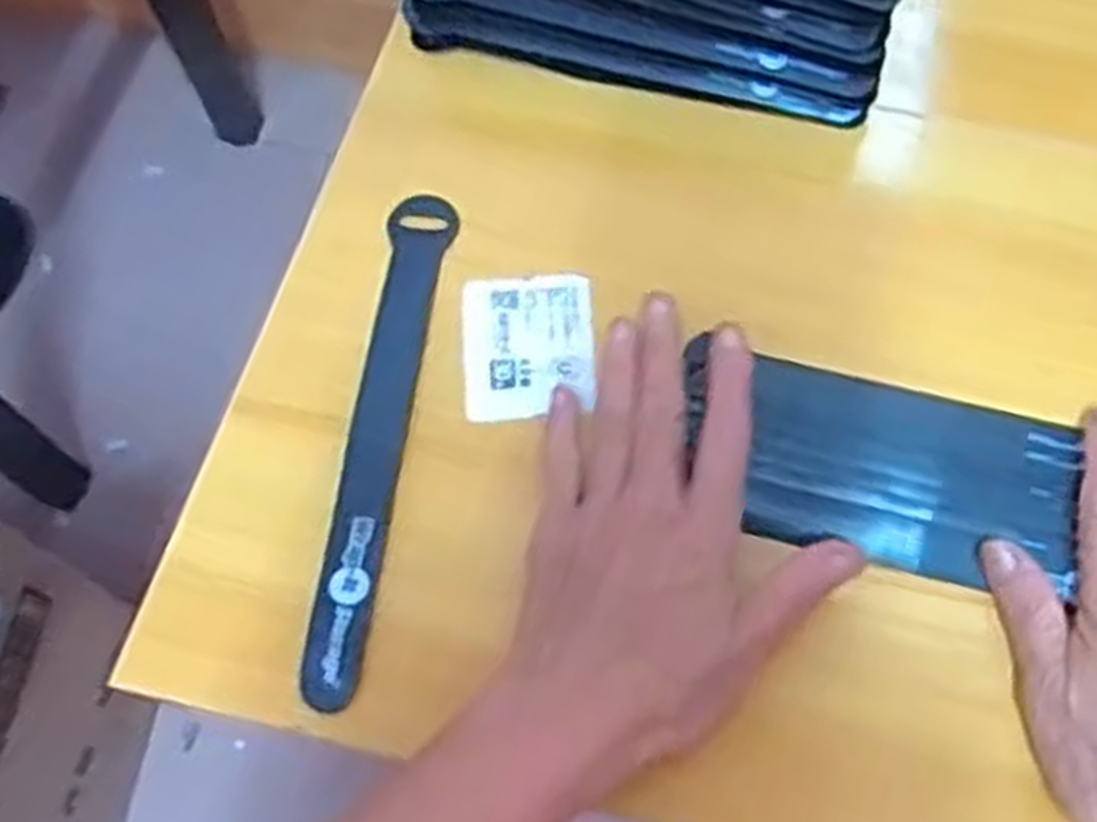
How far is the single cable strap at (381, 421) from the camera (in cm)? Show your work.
Opposite edges: (430, 195), (315, 710)
Actual span ≈ 19.5 cm
Apparent span = sqrt((430 - 315)^2 + (710 - 195)^2) = 528 px
Focal length ≈ 1230 px
Distance = focal length * actual span / apparent span = 1230 * 19.5 / 528 = 45.4 cm
